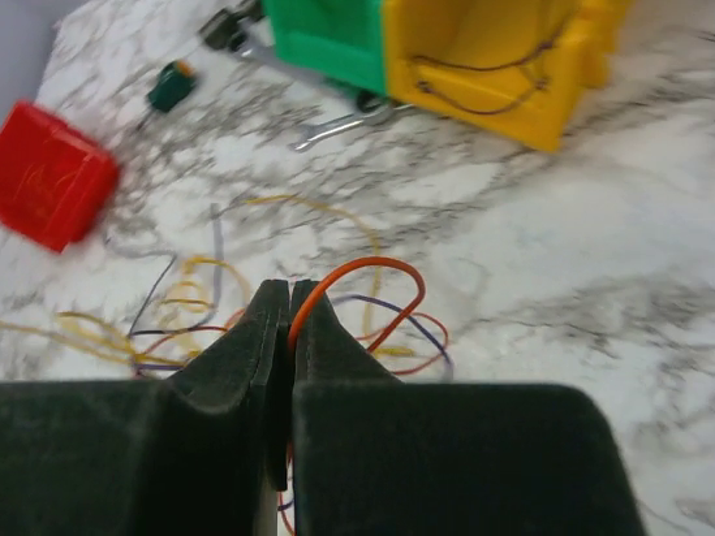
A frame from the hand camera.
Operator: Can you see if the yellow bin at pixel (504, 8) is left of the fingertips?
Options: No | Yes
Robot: No
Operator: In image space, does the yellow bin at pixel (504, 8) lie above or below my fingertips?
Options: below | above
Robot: above
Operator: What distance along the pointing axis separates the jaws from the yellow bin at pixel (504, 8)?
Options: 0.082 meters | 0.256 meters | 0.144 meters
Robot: 0.256 meters
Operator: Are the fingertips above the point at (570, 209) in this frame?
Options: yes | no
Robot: no
